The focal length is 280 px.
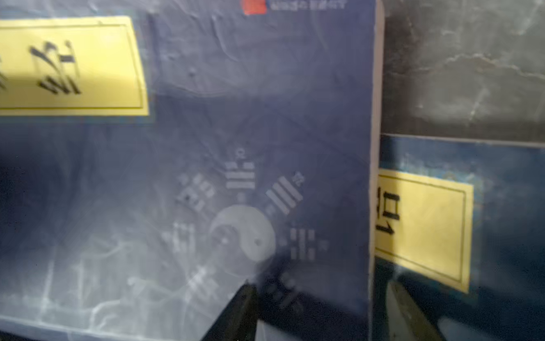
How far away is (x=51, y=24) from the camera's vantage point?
0.335ft

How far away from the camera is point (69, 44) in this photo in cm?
10.2

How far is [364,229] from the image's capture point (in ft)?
0.281

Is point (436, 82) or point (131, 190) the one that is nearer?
point (436, 82)

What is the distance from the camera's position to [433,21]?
8.3 cm

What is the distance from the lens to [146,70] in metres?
0.097

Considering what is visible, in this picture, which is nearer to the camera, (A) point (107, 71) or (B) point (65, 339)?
(A) point (107, 71)

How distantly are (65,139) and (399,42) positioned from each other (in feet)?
0.410

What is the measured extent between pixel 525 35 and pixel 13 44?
164 millimetres

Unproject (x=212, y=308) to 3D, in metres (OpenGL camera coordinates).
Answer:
(-0.019, -0.044, -0.106)

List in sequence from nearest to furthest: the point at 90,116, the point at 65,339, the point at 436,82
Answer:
1. the point at 436,82
2. the point at 90,116
3. the point at 65,339

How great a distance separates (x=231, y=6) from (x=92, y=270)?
103 mm

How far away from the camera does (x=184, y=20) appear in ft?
0.294

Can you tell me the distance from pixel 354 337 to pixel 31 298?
0.126 meters

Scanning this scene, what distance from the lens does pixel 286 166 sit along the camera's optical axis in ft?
0.295

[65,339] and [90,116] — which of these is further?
[65,339]

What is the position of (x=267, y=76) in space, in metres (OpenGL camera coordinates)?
(-0.001, 0.028, -0.086)

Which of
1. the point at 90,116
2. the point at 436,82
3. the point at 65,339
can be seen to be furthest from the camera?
the point at 65,339

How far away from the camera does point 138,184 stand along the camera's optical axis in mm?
106

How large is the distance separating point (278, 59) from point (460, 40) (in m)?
0.060

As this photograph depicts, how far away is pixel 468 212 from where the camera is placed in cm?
6.9

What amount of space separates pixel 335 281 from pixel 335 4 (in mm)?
81

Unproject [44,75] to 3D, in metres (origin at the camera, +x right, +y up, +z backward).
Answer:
(-0.077, 0.031, -0.108)
